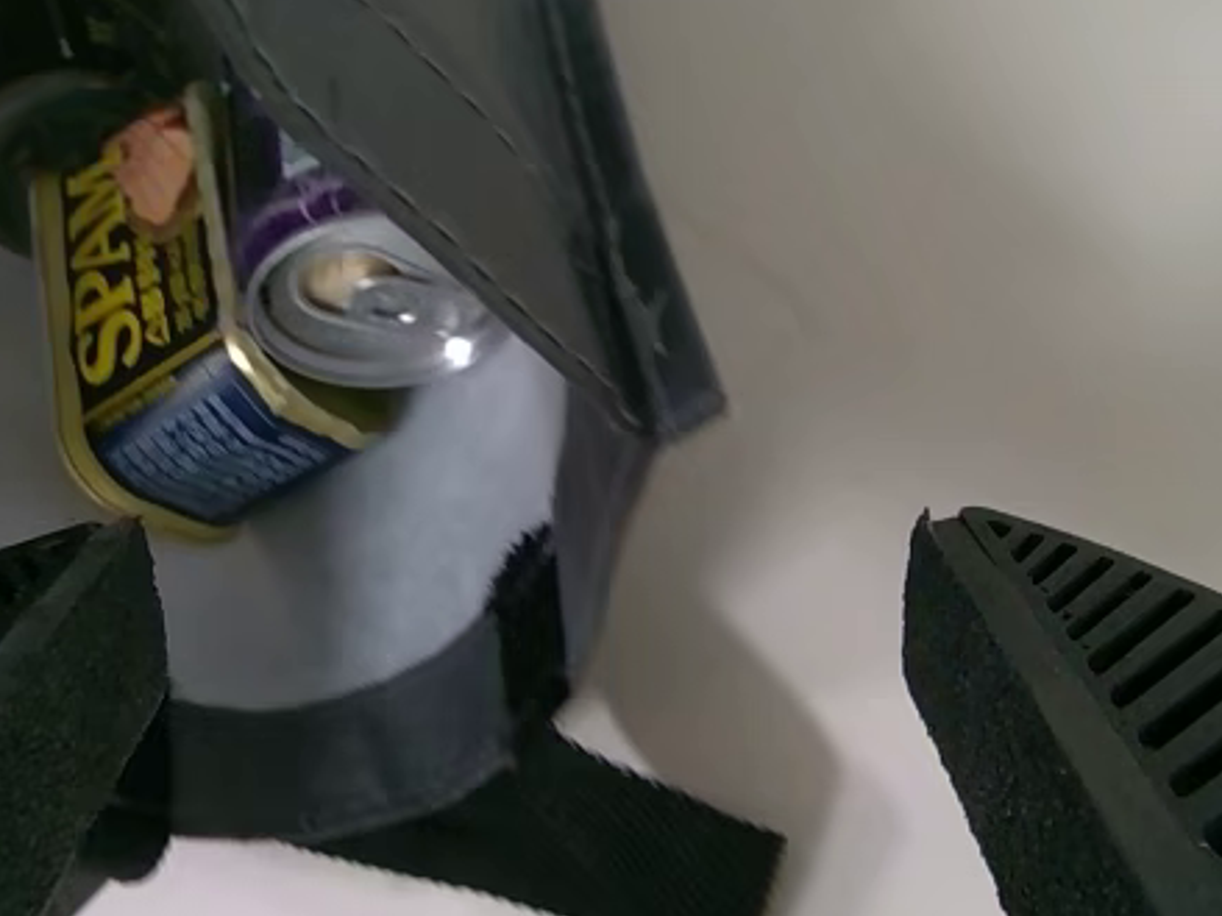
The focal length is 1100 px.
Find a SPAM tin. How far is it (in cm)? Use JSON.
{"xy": [179, 419], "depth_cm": 22.2}
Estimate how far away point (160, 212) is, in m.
0.236
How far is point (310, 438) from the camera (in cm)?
23.4
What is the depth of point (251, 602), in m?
0.252
